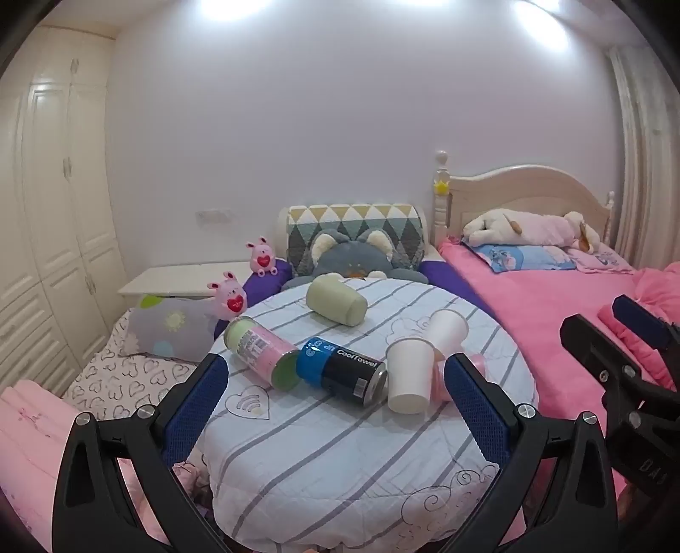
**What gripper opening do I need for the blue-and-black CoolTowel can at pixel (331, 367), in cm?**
About 6 centimetres.

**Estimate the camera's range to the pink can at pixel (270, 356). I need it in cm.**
About 33 centimetres.

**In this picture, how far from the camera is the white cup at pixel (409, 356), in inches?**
About 13 inches.

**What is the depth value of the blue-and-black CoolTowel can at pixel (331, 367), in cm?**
About 32 centimetres.

